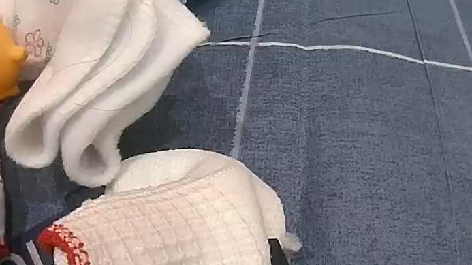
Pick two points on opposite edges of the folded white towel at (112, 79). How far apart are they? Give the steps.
True span ≈ 3.9 cm
Endpoints: (56, 42), (152, 106)
Apparent span = √((152 − 56)² + (106 − 42)²) = 115 px
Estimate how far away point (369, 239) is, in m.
0.138
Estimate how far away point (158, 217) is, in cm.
10.3
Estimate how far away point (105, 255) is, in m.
0.091
